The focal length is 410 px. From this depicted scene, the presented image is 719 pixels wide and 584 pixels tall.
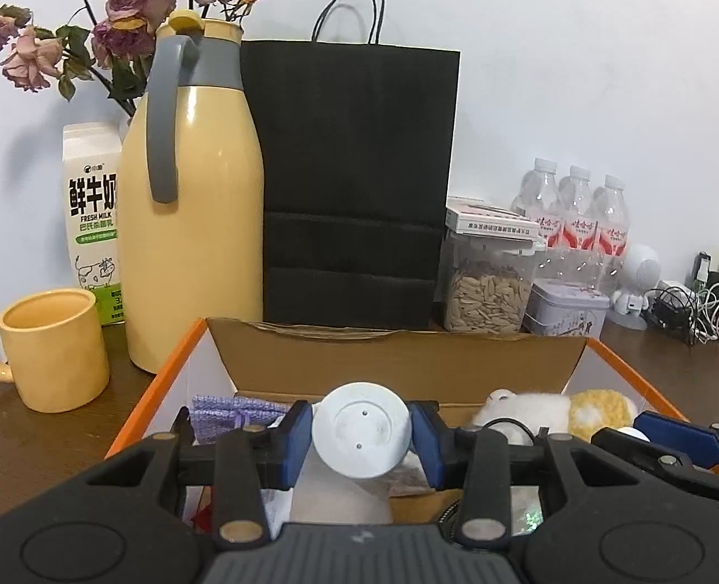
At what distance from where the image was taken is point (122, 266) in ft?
1.042

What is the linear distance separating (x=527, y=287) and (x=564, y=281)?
120mm

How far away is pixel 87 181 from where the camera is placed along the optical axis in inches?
13.91

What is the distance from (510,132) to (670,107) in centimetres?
33.1

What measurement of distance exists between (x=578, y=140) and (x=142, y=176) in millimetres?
568

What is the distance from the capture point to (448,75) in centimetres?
38.6

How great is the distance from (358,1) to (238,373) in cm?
48.5

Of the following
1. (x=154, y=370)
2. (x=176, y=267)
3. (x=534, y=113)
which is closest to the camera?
(x=176, y=267)

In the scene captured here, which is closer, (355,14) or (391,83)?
(391,83)

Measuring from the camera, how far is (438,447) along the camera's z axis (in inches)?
4.10

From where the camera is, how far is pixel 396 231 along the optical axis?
444 millimetres

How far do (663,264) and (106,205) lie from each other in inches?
33.33

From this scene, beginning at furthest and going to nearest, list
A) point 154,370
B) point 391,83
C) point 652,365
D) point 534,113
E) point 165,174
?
point 534,113 → point 652,365 → point 391,83 → point 154,370 → point 165,174

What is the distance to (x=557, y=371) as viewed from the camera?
0.327 m

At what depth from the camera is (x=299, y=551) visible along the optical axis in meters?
0.053

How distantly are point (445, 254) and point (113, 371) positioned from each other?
1.227 ft

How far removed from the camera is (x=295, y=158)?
1.407ft

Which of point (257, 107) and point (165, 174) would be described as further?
point (257, 107)

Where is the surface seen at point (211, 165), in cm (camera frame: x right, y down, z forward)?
(-11.3, -9.7, 29.1)

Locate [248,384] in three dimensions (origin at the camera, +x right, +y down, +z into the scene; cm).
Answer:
(-8.8, 7.3, 31.5)

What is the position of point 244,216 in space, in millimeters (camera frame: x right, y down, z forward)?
(-95, -63, 329)

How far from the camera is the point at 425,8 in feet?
1.511

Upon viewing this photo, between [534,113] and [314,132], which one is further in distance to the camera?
[534,113]
